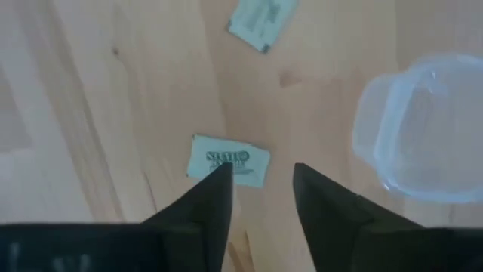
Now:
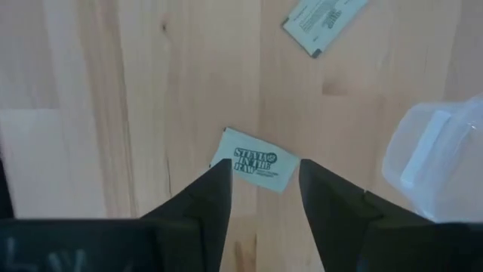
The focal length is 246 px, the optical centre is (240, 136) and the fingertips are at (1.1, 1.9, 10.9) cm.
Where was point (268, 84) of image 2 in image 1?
[225, 86]
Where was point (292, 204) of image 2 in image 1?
[274, 198]
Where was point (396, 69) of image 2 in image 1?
[345, 49]
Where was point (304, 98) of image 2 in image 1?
[263, 93]
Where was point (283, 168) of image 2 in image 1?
[257, 163]
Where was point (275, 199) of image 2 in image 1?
[256, 195]
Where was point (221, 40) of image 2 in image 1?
[172, 53]
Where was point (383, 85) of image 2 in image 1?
[336, 66]
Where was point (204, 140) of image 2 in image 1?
[176, 150]
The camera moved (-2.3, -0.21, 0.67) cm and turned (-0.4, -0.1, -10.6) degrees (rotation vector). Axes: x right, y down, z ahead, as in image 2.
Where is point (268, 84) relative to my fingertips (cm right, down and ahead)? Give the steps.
In image 1: (225, 86)
Lens distortion: small
Without the rotation = (225, 86) rotated by (0.4, 0.1, 10.6) degrees = (235, 82)
Disparity in x = 235 - 268 = -33 px
Pixels from centre = 235 - 240 = -5 px
Depth = (focal length · move right - pixels from centre · move ahead) / disparity = (246 · (-2.3) - (-5) · 0.67) / (-33) = (-565.8 - (-3.35)) / (-33) = -562.45 / (-33) = 17.0 cm
Right of the camera = (x - centre x) · depth / focal length = (268 - 240) · 17.0 / 246 = 1.9 cm
Down from the camera = (y - centre y) · depth / focal length = (84 - 136) · 17.0 / 246 = -3.6 cm
From the fingertips = (right, down, depth) - fingertips = (1.9, -3.6, 17.0) - (1.1, 1.9, 10.9) = (0.8, -5.5, 6.1) cm
If I closed now, would that point be between the fingertips? no
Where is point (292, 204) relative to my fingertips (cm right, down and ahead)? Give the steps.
In image 1: (274, 198)
Lens distortion: small
Without the rotation = (274, 198) rotated by (0.4, 0.1, 10.6) degrees = (263, 201)
Disparity in x = 263 - 292 = -29 px
Pixels from centre = 263 - 240 = 23 px
Depth = (focal length · move right - pixels from centre · move ahead) / disparity = (246 · (-2.3) - 23 · 0.67) / (-29) = (-565.8 - 15.41) / (-29) = -581.21 / (-29) = 20.0 cm
Right of the camera = (x - centre x) · depth / focal length = (292 - 240) · 20.0 / 246 = 4.2 cm
Down from the camera = (y - centre y) · depth / focal length = (204 - 136) · 20.0 / 246 = 5.5 cm
From the fingertips = (right, down, depth) - fingertips = (4.2, 5.5, 20.0) - (1.1, 1.9, 10.9) = (3.1, 3.6, 9.1) cm
If I closed now, would that point be between the fingertips? no
